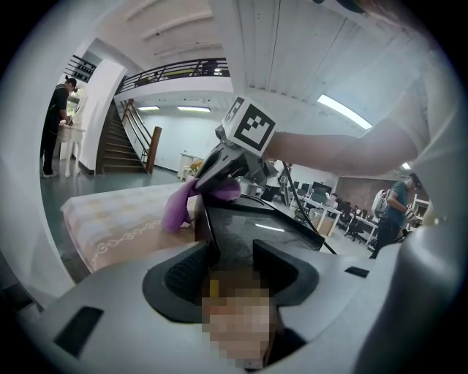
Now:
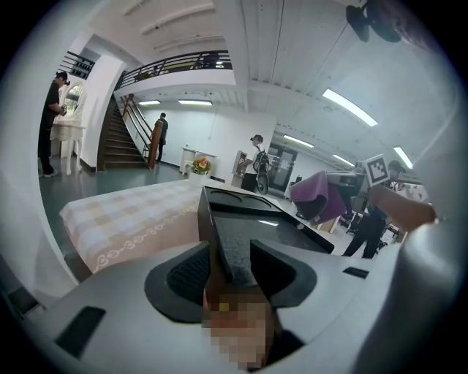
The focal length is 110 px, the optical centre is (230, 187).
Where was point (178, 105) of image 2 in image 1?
[177, 111]
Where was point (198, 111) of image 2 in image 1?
[196, 117]
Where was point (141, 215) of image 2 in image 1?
[140, 211]
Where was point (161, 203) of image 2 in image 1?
[160, 202]
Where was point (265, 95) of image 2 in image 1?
[262, 101]
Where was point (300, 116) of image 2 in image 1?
[296, 122]
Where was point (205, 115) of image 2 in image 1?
[203, 122]
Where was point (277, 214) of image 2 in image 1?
[271, 211]
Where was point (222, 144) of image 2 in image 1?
hidden
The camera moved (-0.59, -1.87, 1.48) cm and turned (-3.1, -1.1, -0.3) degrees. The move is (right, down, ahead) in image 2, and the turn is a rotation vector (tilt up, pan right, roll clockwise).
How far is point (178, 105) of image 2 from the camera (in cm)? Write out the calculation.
Same point in image 1: (177, 111)
Lens distortion: too large to triangulate
Estimated depth ~ 337.3 cm
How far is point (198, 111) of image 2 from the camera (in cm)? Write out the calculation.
Same point in image 1: (196, 117)
Lens distortion: too large to triangulate
Estimated depth ~ 333.5 cm
